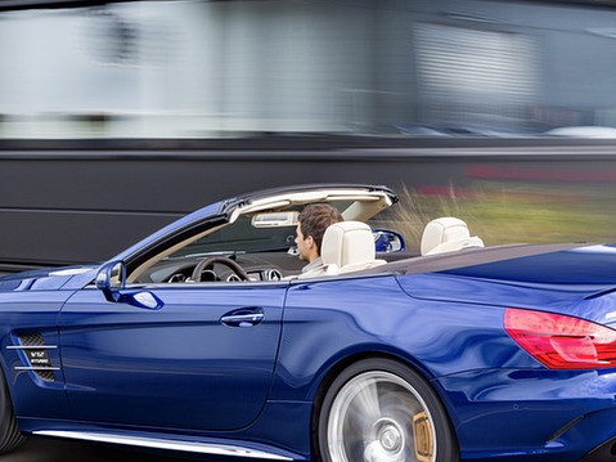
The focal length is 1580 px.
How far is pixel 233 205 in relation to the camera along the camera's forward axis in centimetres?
674

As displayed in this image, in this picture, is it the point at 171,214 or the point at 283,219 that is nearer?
the point at 283,219

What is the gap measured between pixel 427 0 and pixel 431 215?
2237 mm

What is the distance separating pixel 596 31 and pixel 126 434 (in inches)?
430

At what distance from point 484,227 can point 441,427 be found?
29.5 ft

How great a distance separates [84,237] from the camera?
56.3 ft

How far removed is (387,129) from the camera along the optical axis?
1514 centimetres

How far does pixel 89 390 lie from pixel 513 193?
28.7 feet

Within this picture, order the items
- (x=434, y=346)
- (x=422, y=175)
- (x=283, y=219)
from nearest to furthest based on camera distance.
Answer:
(x=434, y=346)
(x=283, y=219)
(x=422, y=175)

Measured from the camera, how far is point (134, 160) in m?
16.7

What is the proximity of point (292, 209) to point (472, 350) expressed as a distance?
1.62 metres

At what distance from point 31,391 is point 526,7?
10.1 meters

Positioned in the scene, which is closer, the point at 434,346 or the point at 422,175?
the point at 434,346

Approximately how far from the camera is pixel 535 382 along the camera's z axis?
5.60 m

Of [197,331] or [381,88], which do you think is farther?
[381,88]

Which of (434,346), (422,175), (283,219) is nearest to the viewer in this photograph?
(434,346)

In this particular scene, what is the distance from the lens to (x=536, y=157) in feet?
51.0

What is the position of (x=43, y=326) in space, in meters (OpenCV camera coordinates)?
(-1.19, 0.43, 7.15)

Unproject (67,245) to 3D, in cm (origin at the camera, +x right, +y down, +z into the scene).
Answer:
(-262, 15, 1733)

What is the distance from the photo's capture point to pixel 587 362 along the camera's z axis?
558cm

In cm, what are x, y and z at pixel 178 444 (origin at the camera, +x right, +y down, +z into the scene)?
(-54, 90, 665)

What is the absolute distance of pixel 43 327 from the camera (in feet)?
23.4

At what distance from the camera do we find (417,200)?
14764 mm
